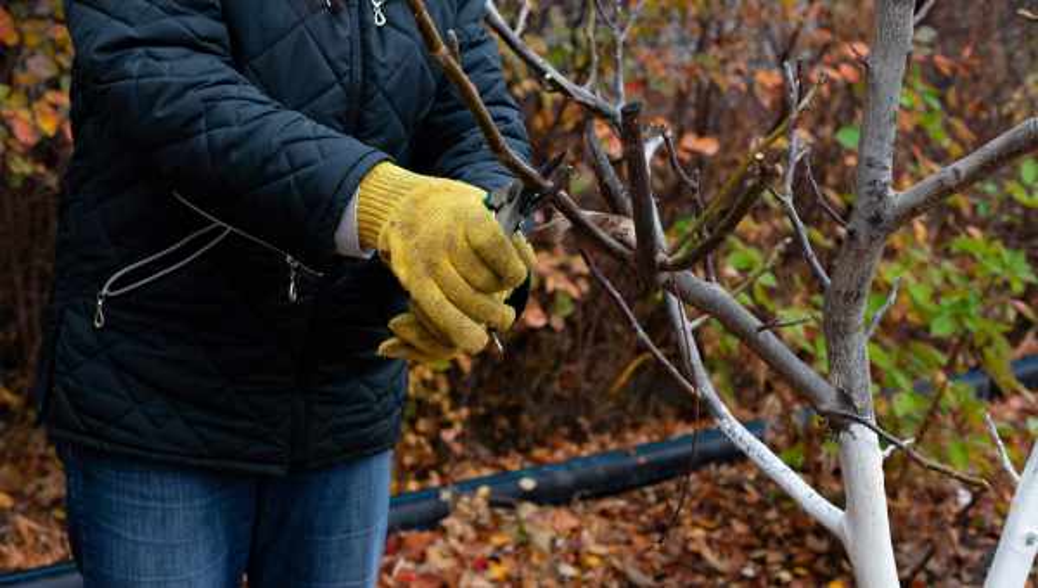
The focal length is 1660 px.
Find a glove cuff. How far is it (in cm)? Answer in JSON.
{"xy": [381, 199], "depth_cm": 158.4}
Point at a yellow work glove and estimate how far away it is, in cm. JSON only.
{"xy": [440, 260], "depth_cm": 153.5}
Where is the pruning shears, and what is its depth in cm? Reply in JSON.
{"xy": [519, 220], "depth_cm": 151.7}
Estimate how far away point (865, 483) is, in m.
1.763
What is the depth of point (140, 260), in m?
1.741
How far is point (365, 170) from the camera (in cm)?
159.6
